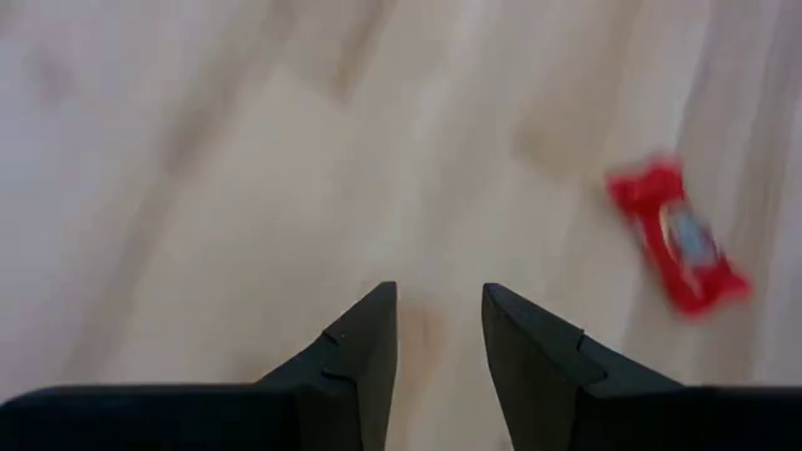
How deep is the candy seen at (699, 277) relative to the fingertips, in the gripper's pointing direction?
a) 0.034 metres
b) 0.088 metres
c) 0.055 metres
b)
Lateral shift needed to align the end effector with the candy?
a) 0.140 metres to the right
b) 0.140 metres to the left
a)
